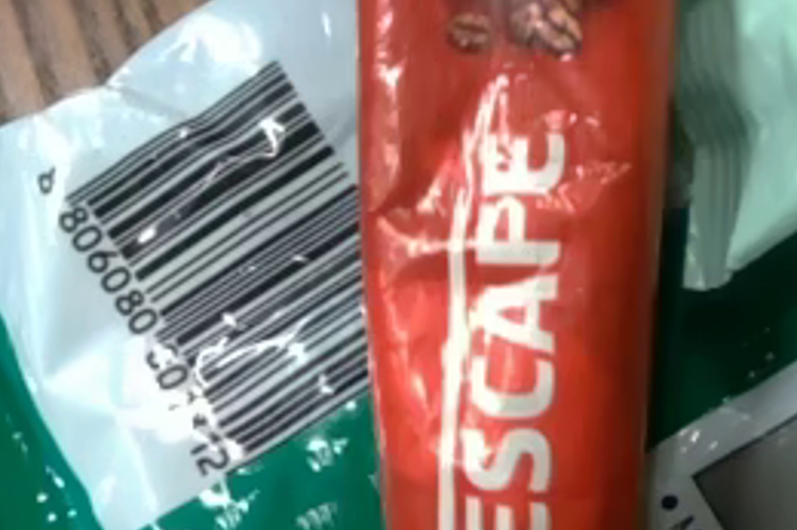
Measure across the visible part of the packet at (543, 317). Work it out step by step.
True size: about 2.3 cm
Opposite edges: (369, 317), (648, 317)
Size in pixels = 648 - 369 = 279 px
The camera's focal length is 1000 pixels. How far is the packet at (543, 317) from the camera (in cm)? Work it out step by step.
Depth = focal length * true size / size in pixels = 1000 * 2.3 / 279 = 8.2 cm
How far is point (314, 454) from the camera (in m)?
0.106
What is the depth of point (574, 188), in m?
0.079
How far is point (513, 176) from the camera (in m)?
0.079
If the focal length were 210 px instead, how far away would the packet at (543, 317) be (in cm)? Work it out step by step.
Depth = focal length * true size / size in pixels = 210 * 2.3 / 279 = 1.7 cm
